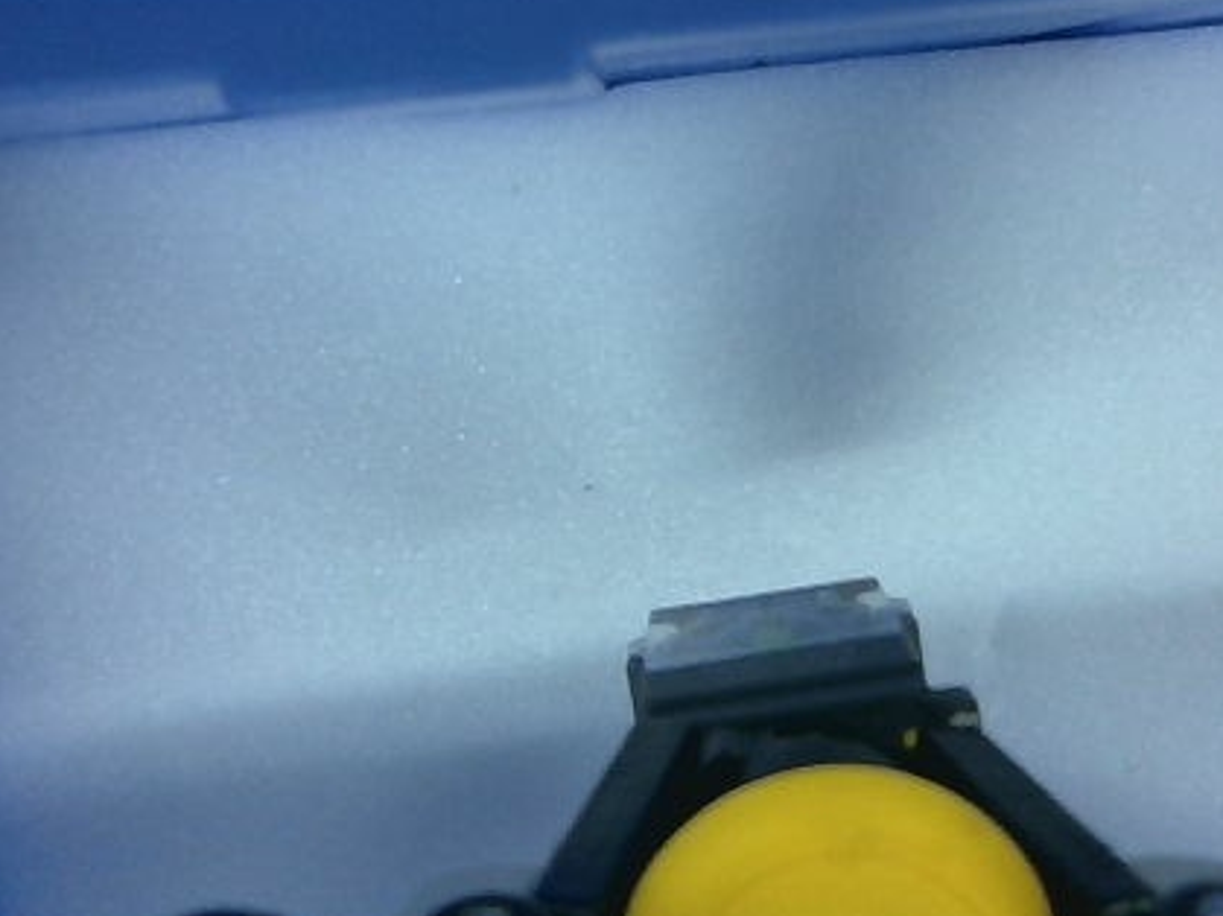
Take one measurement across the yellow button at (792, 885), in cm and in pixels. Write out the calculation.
Real span ≈ 3.4 cm
Edge pixels: (640, 885), (1040, 885)
Span in the image = 1040 - 640 = 400 px
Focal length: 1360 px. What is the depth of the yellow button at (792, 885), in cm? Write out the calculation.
Distance = focal length * real span / span in the image = 1360 * 3.4 / 400 = 11.6 cm
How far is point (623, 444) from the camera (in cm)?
23.8
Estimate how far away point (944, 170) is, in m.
0.235
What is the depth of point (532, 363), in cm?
23.5
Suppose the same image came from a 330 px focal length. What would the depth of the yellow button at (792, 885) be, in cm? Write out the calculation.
Distance = focal length * real span / span in the image = 330 * 3.4 / 400 = 2.8 cm
